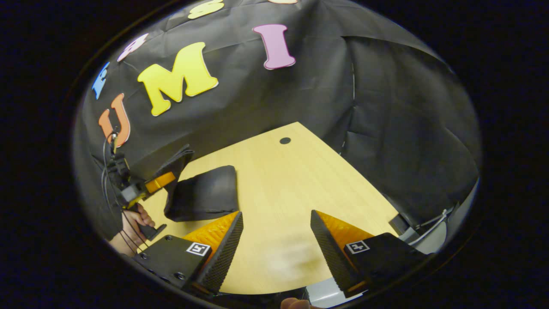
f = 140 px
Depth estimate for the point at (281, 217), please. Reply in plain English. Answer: The depth of the point at (281, 217) is 35.3 cm.
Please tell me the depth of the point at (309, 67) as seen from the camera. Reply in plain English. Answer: The distance between the lens and the point at (309, 67) is 54.7 cm.
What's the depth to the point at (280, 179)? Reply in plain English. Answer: The image puts the point at (280, 179) at a depth of 46.7 cm.
